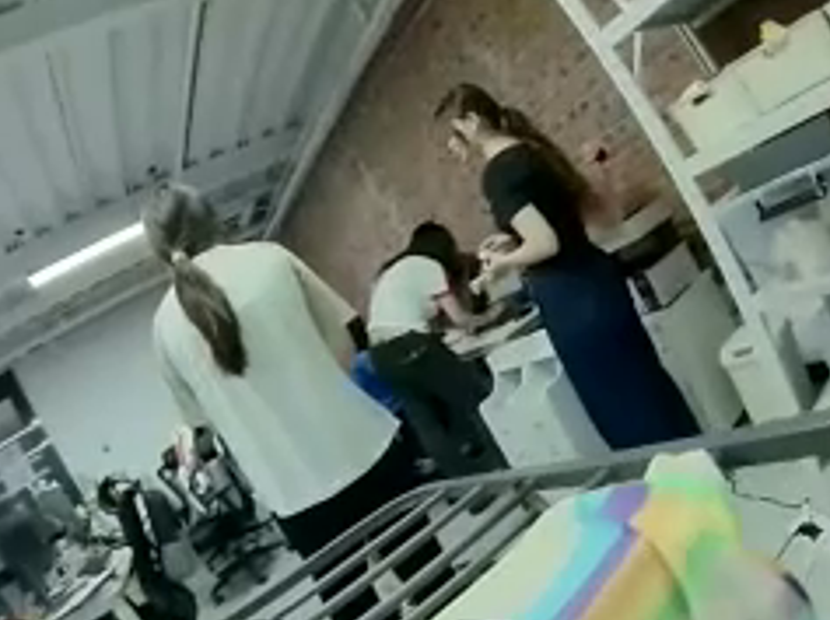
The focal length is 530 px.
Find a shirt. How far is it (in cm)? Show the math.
Position in the image: (407, 292)
Endpoints: (385, 338), (426, 256)
Size in pixels = √((426 − 385)² + (338 − 256)²) = 92 px
Physical size ≈ 42.2 cm
Depth = focal length × physical size ÷ size in pixels = 530 × 42.2 ÷ 92 = 243.1 cm
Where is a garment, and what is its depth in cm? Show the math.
Position in the image: (299, 429)
Endpoints: (212, 425), (346, 307)
Size in pixels = √((346 − 212)² + (425 − 307)²) = 179 px
Physical size ≈ 42.9 cm
Depth = focal length × physical size ÷ size in pixels = 530 × 42.9 ÷ 179 = 127.0 cm
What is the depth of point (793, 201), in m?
0.915
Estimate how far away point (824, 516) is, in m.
1.113
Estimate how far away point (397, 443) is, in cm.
133.8
